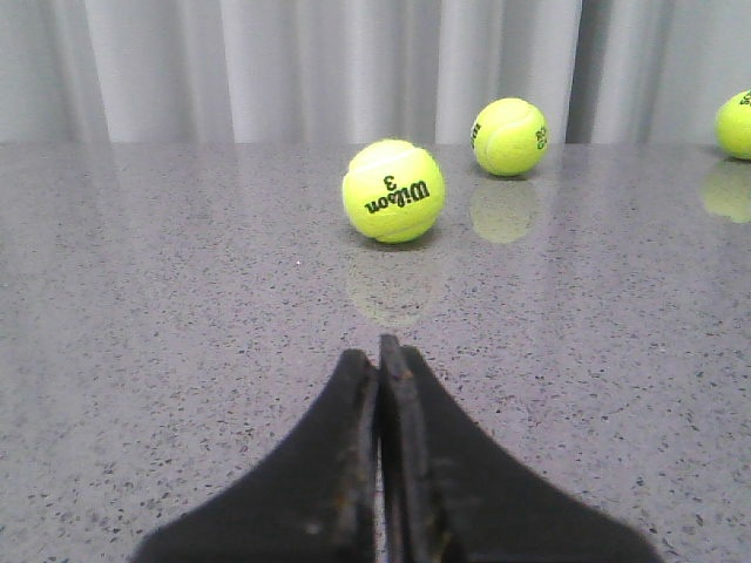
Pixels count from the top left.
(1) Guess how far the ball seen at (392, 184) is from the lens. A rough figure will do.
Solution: roughly 14 inches
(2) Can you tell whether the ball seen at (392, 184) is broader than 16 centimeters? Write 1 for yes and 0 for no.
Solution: 0
